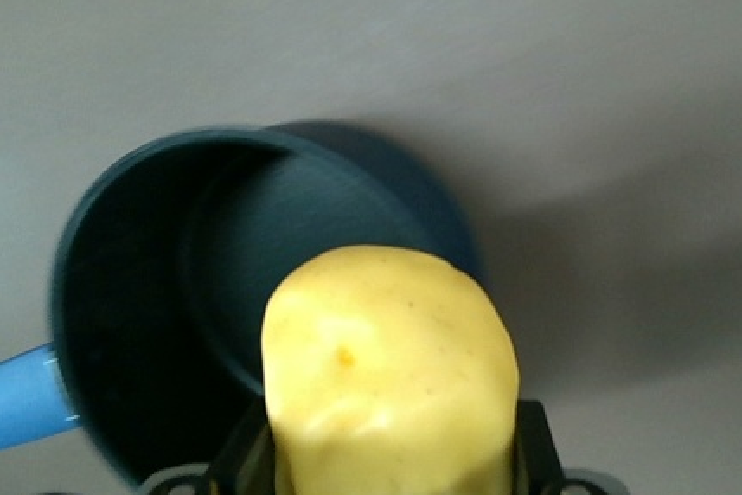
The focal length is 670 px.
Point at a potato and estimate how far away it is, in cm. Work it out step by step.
Pixel: (390, 352)
Endpoints: (270, 424), (514, 424)
Span in pixels = 514 - 270 = 244 px
True span ~ 5.1 cm
Distance = focal length * true span / span in pixels = 670 * 5.1 / 244 = 14.0 cm
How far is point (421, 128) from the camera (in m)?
0.307
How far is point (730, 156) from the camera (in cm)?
28.1
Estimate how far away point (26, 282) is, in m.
0.367
